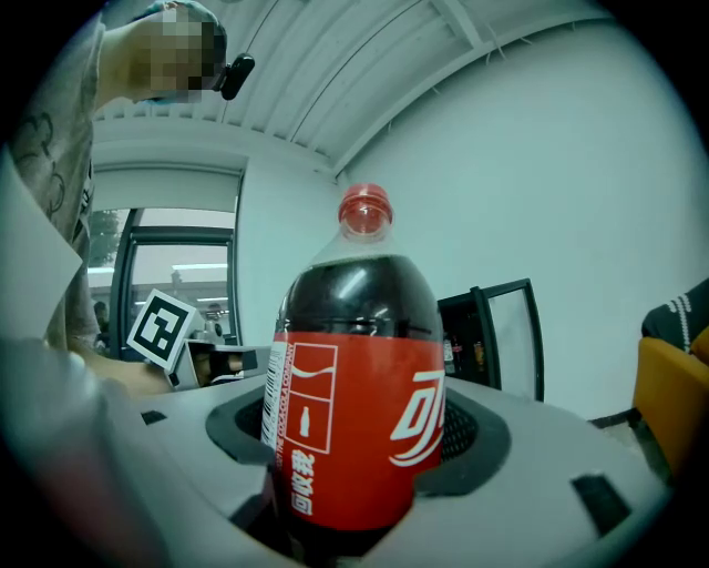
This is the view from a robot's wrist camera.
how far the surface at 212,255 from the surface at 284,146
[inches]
48.6 inches
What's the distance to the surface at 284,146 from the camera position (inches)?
51.4 inches
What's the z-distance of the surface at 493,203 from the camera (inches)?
30.9 inches
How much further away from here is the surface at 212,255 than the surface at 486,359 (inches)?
22.1 inches
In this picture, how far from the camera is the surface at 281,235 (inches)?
46.8 inches
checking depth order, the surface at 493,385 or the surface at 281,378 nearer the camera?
The surface at 281,378
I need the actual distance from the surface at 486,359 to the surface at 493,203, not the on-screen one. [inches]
35.1 inches
